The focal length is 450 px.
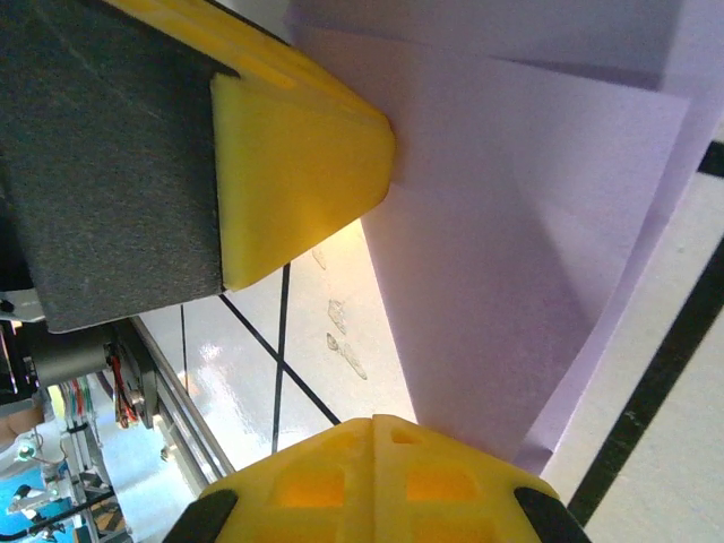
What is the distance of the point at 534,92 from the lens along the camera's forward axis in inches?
2.75

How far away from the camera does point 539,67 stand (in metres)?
0.07

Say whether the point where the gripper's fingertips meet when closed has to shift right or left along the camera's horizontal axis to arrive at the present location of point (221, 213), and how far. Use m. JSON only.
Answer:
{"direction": "left", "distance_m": 0.024}

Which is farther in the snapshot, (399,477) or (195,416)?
(195,416)

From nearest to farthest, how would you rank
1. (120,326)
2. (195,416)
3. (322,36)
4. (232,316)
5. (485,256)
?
(485,256), (322,36), (232,316), (195,416), (120,326)

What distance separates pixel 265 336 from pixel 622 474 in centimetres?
12.3

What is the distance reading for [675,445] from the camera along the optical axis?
0.07 m

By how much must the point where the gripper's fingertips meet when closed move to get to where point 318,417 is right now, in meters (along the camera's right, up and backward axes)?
(-0.016, -0.013, -0.056)

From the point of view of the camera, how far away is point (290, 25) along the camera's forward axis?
0.12m

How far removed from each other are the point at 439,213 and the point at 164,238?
5.1 centimetres

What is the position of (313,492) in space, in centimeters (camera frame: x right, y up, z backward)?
(-0.8, -3.5, -7.2)

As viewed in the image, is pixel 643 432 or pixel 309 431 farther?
pixel 309 431

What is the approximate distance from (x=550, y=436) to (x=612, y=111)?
5.6 centimetres

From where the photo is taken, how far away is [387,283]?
10.7 centimetres

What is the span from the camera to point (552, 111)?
0.224 feet

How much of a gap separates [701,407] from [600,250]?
0.03 meters

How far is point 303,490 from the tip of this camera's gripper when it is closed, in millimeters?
24

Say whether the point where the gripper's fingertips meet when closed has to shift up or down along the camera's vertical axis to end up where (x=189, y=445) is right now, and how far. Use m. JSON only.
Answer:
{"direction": "down", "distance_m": 0.078}

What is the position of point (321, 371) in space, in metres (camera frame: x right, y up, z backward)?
(-0.012, -0.030, -0.140)

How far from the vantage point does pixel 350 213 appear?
8.9 cm

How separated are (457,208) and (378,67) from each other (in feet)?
0.12

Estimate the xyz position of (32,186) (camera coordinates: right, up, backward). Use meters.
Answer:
(-0.047, 0.013, -0.063)

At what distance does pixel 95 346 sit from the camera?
1.195ft

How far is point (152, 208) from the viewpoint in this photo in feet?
0.22

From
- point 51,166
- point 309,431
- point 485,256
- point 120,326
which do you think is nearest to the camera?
point 51,166

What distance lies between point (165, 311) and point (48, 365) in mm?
152
